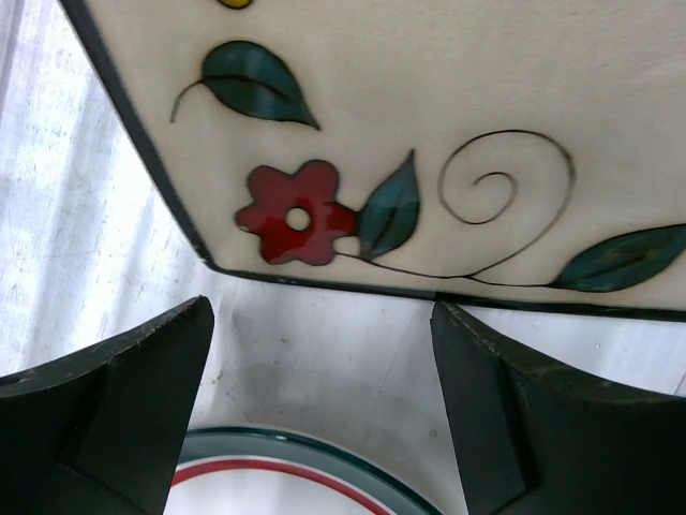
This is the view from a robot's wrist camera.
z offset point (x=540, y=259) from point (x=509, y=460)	2 inches
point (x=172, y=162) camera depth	5 inches
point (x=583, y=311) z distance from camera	6 inches
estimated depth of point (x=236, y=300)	6 inches
